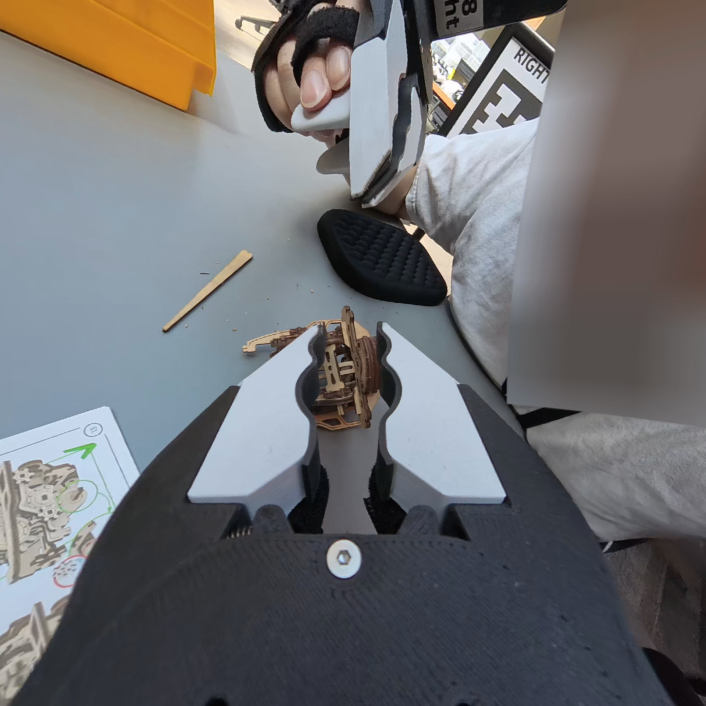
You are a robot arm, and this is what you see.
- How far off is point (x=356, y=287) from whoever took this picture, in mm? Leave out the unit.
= 306
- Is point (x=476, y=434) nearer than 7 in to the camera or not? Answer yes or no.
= Yes
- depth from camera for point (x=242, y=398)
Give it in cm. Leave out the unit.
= 8.9
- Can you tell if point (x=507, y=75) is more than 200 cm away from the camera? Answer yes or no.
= No
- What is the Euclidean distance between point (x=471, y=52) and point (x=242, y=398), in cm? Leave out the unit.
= 501.1
